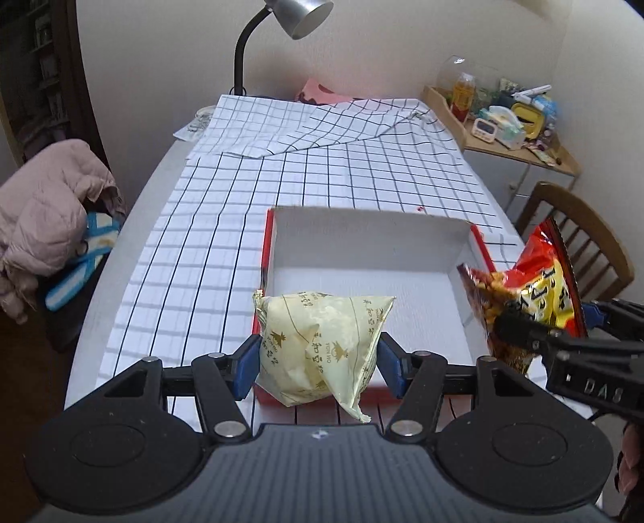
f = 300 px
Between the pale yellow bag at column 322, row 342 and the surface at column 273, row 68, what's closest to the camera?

pale yellow bag at column 322, row 342

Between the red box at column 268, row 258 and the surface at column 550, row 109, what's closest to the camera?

red box at column 268, row 258

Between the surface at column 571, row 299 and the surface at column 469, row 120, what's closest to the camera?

surface at column 571, row 299

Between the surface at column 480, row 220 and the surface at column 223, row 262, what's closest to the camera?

surface at column 223, row 262

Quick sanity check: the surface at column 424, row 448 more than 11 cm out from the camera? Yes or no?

no

